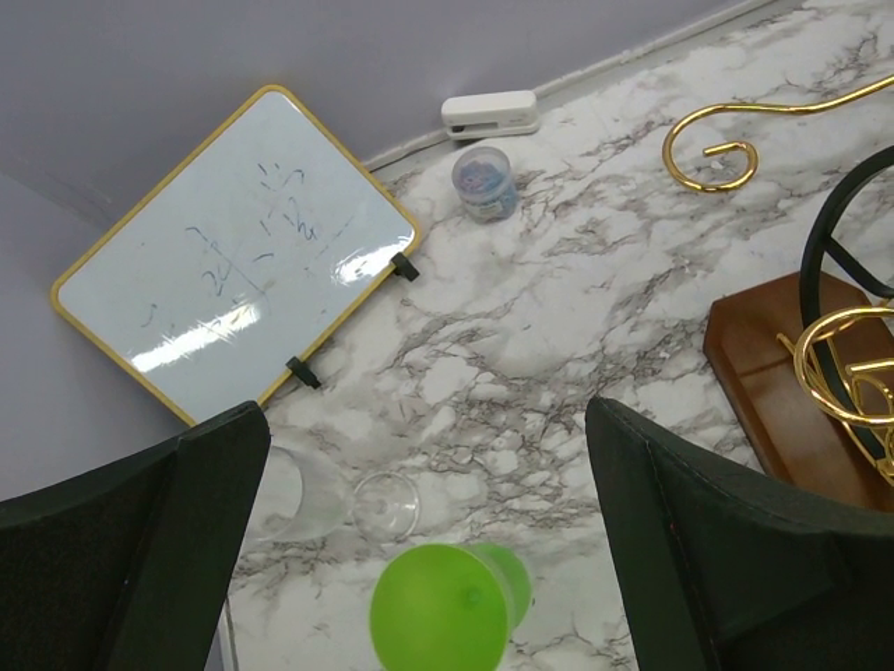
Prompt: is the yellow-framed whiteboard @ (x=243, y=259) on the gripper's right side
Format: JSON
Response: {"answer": false}

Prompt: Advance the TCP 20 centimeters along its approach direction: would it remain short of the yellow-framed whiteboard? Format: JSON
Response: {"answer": true}

